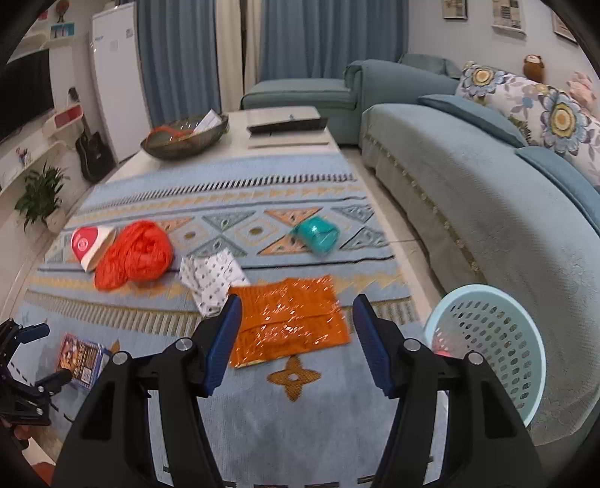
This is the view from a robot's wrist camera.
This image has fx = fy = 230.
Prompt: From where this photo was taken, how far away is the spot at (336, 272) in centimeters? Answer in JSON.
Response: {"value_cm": 25.7}

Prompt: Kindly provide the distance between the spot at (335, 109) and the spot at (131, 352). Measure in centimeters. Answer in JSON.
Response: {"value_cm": 150.7}

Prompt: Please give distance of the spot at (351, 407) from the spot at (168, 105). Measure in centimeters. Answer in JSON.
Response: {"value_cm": 276.9}

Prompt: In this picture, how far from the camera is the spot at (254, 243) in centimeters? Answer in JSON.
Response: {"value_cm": 29.4}

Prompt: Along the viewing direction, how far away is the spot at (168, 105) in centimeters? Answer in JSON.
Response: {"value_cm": 187.0}

